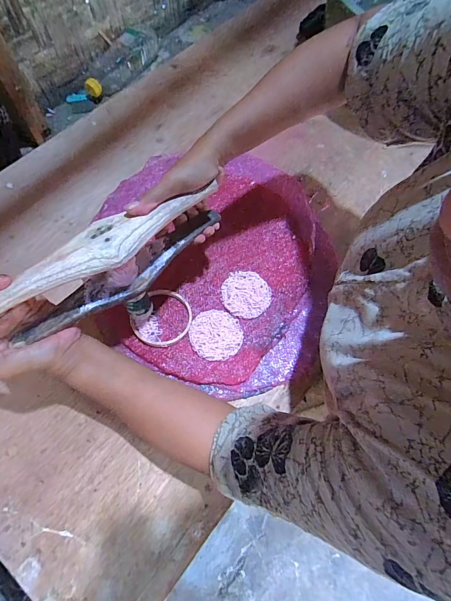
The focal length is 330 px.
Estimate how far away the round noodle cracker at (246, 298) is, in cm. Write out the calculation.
Edge pixels: (221, 295), (272, 295)
Physical size ≈ 7.9 cm
Size in the image = 272 - 221 = 51 px
Distance = focal length · physical size / size in the image = 330 · 7.9 / 51 = 51.1 cm
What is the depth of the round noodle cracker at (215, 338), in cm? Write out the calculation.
Edge pixels: (188, 336), (243, 336)
Physical size ≈ 8.1 cm
Size in the image = 243 - 188 = 55 px
Distance = focal length · physical size / size in the image = 330 · 8.1 / 55 = 48.6 cm
